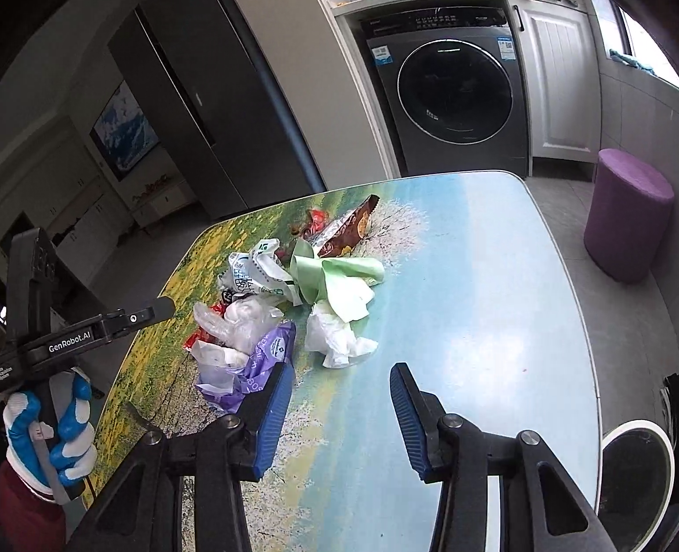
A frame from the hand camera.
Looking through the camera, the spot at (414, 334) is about 19.9 centimetres away.
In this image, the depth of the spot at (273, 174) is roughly 136.0 centimetres.
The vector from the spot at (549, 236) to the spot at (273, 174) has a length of 137.6 centimetres.
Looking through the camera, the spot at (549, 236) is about 21.0 centimetres away.
